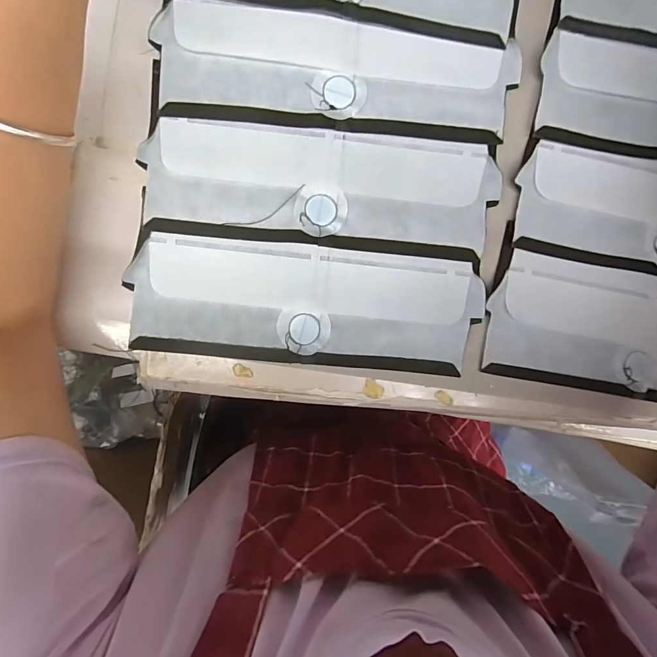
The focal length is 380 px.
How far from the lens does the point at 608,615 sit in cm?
20.5

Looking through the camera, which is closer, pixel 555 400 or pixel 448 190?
pixel 448 190

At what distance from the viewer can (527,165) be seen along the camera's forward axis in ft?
0.90

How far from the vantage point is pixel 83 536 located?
0.19m

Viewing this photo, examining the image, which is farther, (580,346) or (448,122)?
(580,346)

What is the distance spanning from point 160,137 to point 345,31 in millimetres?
142

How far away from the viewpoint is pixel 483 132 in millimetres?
264

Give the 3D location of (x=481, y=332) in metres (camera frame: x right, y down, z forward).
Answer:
(0.109, 0.002, 0.285)

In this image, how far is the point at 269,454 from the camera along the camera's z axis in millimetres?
301

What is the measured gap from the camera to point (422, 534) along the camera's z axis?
0.23 metres

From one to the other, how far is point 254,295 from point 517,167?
205 millimetres

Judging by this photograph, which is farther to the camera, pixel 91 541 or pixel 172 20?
pixel 172 20

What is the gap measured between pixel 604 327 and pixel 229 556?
0.30 m

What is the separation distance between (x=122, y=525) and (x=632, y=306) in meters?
0.38

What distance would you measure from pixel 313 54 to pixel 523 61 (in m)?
0.14

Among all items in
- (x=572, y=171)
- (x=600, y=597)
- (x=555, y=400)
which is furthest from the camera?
(x=555, y=400)

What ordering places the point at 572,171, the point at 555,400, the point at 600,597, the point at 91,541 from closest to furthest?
the point at 91,541
the point at 600,597
the point at 572,171
the point at 555,400

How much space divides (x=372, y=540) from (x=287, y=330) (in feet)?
0.44

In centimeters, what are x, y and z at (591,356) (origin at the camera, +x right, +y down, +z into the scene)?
(19.1, 1.8, 29.6)

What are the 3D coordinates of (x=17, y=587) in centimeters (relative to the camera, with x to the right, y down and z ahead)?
(-13.6, 11.2, 16.3)

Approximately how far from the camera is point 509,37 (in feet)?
0.84

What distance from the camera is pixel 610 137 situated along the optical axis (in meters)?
0.28

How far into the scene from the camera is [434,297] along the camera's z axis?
10.78 inches
